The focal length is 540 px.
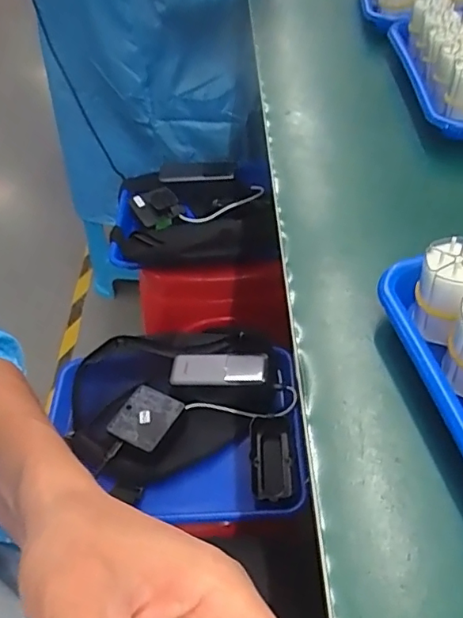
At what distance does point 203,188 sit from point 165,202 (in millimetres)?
90

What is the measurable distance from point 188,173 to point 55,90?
44.4 centimetres

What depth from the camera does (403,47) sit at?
605 millimetres

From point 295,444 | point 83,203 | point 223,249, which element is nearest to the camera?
point 295,444

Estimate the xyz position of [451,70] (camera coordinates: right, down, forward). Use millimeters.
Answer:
(198, -213, 488)

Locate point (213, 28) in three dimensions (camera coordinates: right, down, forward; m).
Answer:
(-0.030, -0.465, 0.908)

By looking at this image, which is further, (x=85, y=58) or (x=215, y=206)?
(x=85, y=58)

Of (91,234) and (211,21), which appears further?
(91,234)

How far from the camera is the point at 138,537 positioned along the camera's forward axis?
19.5 centimetres

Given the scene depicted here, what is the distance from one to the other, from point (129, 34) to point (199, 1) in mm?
145

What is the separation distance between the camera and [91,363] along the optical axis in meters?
0.711

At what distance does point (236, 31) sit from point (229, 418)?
2.093 feet

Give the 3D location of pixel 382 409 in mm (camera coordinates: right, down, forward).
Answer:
(92, 61, 324)

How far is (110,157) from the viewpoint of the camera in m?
1.202

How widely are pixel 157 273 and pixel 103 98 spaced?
485mm

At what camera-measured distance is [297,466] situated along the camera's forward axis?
634 mm

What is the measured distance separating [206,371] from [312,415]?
0.393 metres

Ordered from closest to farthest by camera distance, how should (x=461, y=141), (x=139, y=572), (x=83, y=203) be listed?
(x=139, y=572) < (x=461, y=141) < (x=83, y=203)

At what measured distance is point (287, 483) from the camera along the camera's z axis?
638 mm

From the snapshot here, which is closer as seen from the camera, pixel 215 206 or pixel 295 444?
pixel 295 444

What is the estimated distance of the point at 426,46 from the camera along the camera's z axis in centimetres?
55.5

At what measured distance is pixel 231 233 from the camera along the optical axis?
2.536 feet

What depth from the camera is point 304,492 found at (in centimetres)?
61.9
